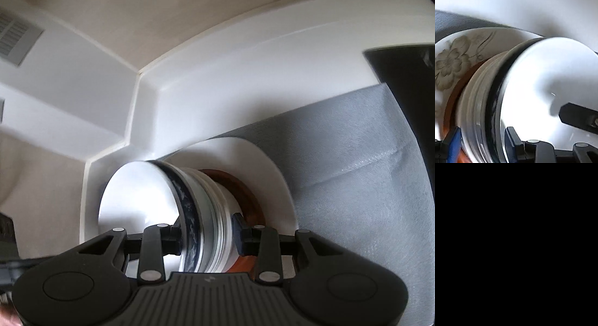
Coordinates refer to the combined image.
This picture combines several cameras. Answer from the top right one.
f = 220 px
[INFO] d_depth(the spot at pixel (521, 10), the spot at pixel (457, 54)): 95 mm
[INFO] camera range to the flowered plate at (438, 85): 193 mm
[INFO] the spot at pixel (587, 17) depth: 377 mm
